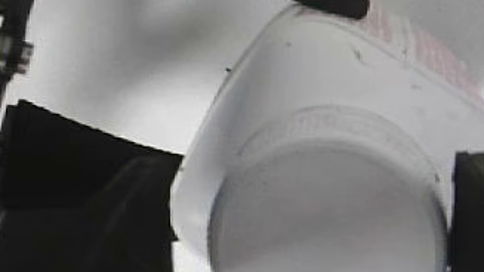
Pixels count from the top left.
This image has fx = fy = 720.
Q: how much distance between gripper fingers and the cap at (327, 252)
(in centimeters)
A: 0.9
